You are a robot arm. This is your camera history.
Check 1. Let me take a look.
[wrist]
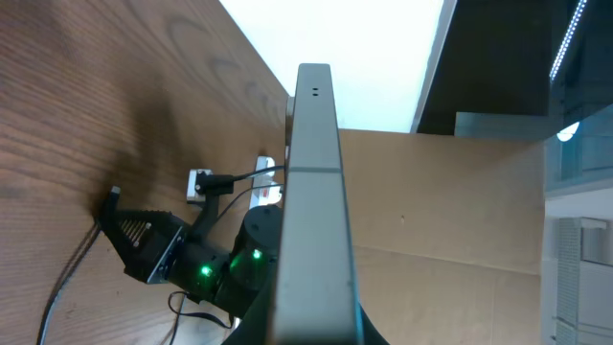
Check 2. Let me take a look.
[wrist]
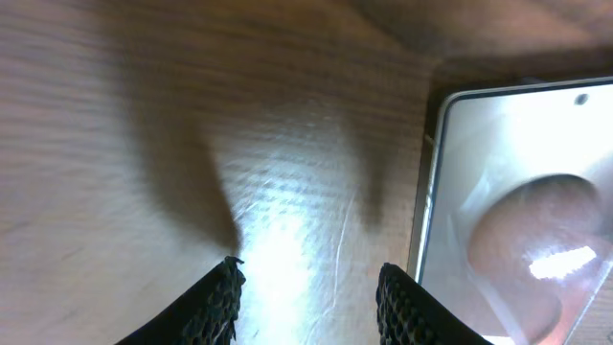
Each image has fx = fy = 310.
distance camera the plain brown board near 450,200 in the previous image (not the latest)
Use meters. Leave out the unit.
0.988
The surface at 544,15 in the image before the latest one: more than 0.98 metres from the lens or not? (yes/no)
No
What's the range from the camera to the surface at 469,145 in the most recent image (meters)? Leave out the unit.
0.093
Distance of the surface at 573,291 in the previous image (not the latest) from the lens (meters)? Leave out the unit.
2.828
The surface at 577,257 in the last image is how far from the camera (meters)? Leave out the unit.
0.128
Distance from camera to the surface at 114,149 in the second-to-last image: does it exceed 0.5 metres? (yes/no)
No
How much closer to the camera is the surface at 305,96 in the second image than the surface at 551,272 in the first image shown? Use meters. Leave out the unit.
3.021
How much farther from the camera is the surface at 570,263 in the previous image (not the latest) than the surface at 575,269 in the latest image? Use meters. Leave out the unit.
2.774
